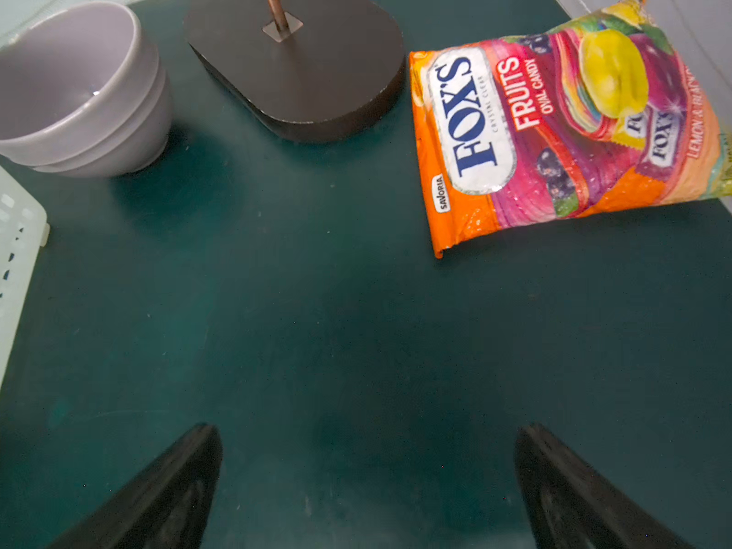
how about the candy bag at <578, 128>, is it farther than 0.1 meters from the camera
Yes.
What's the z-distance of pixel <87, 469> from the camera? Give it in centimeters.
16.3 centimeters.
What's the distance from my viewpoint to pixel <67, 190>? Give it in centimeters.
23.8 centimeters.
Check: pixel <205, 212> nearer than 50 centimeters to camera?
Yes.
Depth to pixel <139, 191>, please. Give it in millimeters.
229 millimeters.
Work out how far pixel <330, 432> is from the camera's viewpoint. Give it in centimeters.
15.6 centimeters.
